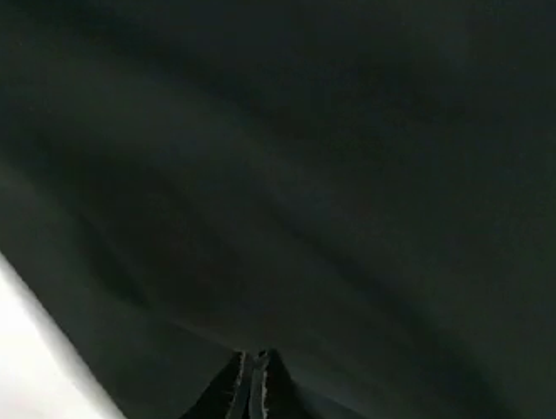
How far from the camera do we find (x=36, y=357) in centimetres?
25.0

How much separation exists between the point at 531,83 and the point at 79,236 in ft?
0.50

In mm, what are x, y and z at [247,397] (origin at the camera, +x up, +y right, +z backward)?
(-32, -5, -110)

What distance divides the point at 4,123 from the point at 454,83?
0.14 m

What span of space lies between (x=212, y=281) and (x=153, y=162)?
4.4 cm

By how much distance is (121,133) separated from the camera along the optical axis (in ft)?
0.70

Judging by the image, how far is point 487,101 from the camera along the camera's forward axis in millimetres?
205

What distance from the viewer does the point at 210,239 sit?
22.0 centimetres

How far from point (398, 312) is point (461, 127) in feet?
0.20

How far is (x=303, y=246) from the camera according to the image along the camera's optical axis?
8.56 inches

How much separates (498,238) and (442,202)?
0.02 metres

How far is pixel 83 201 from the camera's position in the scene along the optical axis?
8.66 inches

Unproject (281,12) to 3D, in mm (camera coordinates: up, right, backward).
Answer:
(56, 1, -199)

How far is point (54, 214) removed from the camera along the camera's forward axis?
222 mm

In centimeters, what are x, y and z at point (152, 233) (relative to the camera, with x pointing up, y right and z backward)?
(-0.8, -4.2, -22.2)

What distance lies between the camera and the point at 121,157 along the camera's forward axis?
0.704 ft

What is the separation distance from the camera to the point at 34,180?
219 millimetres

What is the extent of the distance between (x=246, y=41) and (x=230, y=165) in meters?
0.04
